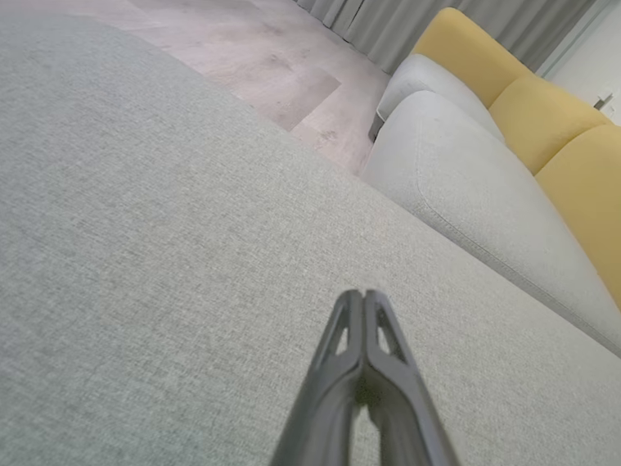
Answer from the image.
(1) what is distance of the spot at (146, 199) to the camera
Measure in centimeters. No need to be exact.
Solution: That's 22cm.
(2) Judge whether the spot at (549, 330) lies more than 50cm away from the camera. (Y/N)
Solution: N
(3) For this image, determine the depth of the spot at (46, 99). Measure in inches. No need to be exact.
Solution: Its depth is about 10in.
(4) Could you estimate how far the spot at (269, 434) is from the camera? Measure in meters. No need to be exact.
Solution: Roughly 0.15m.
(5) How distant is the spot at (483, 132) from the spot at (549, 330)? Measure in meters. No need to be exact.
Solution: I'd say 1.07m.
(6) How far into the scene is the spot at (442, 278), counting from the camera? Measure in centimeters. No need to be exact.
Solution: Around 32cm.
